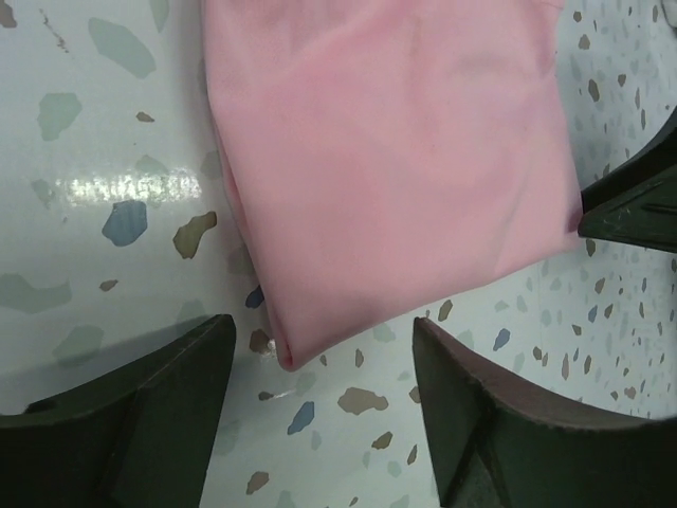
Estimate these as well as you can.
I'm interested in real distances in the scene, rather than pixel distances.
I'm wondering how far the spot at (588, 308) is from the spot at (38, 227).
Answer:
around 368 millimetres
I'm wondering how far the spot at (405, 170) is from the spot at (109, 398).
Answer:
around 142 millimetres
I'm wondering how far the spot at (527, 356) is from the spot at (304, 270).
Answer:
around 201 millimetres
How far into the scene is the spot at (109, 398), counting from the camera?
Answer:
around 76 millimetres
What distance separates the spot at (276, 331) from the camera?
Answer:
around 152 millimetres
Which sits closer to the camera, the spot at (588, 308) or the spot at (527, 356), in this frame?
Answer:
the spot at (527, 356)
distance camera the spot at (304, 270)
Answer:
around 153 millimetres
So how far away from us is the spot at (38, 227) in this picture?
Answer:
around 118 millimetres
